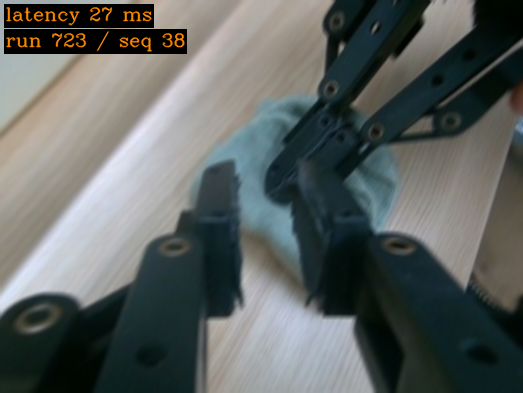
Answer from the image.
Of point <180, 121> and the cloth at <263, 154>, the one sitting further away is point <180, 121>.
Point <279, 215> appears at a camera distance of 14.0 centimetres.
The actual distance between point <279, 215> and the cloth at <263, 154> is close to 2.6 centimetres.
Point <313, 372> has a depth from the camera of 14.9 centimetres.
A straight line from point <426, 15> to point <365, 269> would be 22.1 centimetres long.
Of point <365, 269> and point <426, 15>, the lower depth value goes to point <365, 269>.
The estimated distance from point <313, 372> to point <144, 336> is 11.7 centimetres.
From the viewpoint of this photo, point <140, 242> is 15.0 centimetres away.
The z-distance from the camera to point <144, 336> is 5.3 centimetres.
